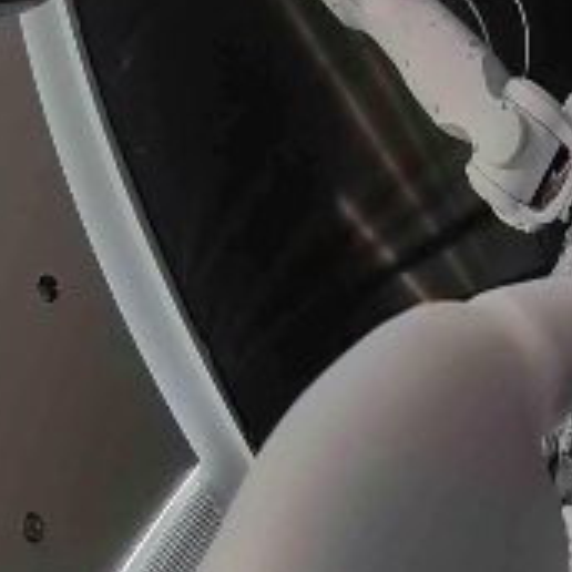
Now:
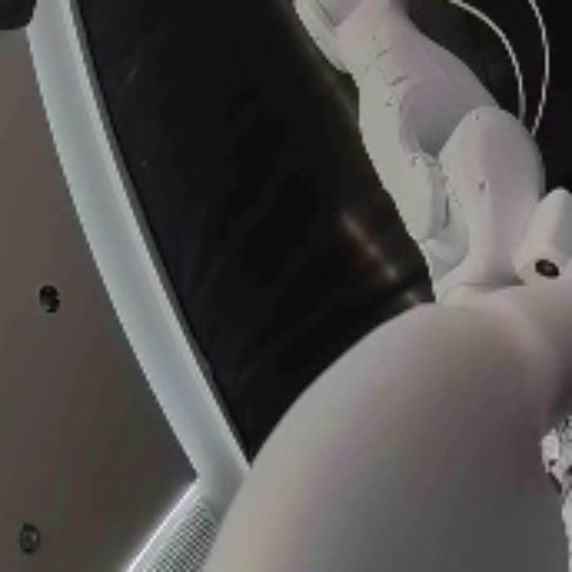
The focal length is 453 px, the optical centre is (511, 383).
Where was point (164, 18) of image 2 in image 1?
[158, 5]
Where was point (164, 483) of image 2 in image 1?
[166, 469]
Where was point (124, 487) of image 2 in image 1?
[126, 474]
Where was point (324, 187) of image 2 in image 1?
[321, 170]
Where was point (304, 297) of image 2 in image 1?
[302, 280]
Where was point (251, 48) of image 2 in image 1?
[246, 33]
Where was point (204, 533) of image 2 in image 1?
[207, 516]
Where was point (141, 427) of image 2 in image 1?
[141, 414]
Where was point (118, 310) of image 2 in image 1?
[116, 299]
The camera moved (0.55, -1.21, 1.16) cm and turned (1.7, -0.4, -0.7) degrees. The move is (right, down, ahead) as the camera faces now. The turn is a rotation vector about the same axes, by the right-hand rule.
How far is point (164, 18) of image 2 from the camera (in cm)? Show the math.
In image 1: (158, 5)
Lens distortion: too large to triangulate
Estimated depth ≈ 99.3 cm
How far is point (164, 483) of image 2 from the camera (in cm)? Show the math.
In image 1: (166, 469)
Lens distortion: too large to triangulate
Estimated depth ≈ 122.9 cm
